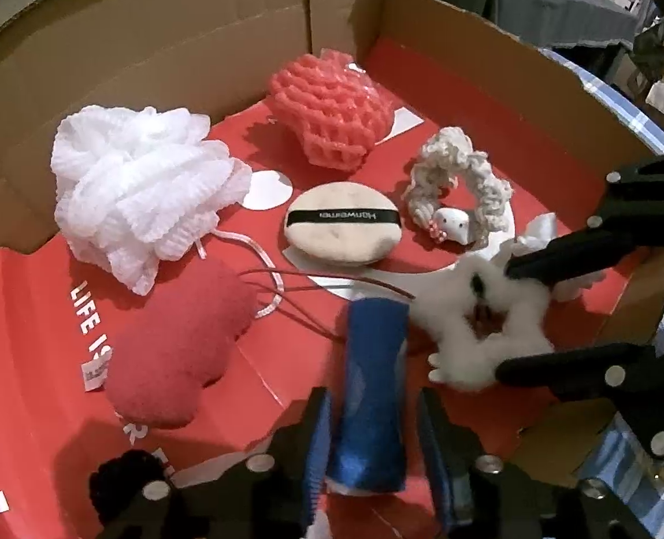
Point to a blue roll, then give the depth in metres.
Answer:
(373, 387), 0.118 metres

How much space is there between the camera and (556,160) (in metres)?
0.179

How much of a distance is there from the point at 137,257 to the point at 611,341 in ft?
0.704

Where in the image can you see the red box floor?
(26,370)

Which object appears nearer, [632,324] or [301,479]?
[301,479]

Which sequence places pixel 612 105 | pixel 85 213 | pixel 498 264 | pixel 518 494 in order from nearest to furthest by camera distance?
pixel 518 494 < pixel 85 213 < pixel 498 264 < pixel 612 105

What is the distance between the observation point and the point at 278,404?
0.132 meters

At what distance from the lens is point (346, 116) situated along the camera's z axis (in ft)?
0.542

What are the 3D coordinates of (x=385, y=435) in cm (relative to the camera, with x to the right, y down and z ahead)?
(1.7, 5.7, 11.1)

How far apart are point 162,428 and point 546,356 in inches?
6.01

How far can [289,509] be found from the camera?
2.47 inches

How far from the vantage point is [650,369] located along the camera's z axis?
0.224 feet

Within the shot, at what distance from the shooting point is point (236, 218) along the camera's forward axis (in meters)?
0.178

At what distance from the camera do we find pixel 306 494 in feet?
0.223

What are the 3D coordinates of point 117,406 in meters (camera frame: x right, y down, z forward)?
(-0.082, 0.048, 0.108)

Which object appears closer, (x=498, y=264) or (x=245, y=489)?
(x=245, y=489)

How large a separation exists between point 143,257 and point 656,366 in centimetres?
18.7

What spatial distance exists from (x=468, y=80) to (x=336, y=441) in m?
0.229

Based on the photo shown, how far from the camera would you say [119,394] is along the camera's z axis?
4.26 inches
